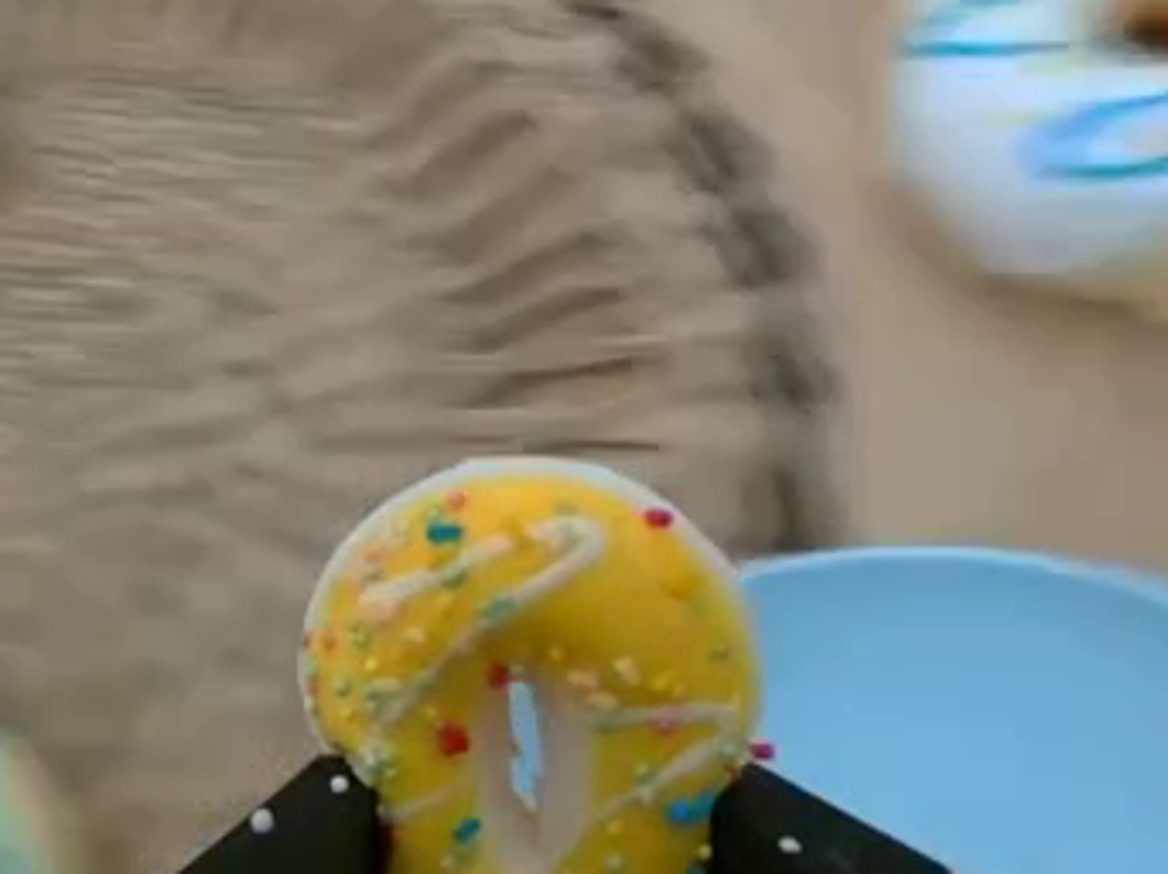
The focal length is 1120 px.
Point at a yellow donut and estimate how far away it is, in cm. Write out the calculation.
Location: (524, 575)
Endpoints: (380, 793), (755, 676)
Size in the image = sqrt((755 - 380)**2 + (793 - 676)**2) = 393 px
Physical size ~ 3.2 cm
Distance from the camera = focal length * physical size / size in the image = 1120 * 3.2 / 393 = 9.1 cm
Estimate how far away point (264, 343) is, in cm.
22.5
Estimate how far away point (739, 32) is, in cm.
21.0
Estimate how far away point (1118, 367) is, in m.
0.173
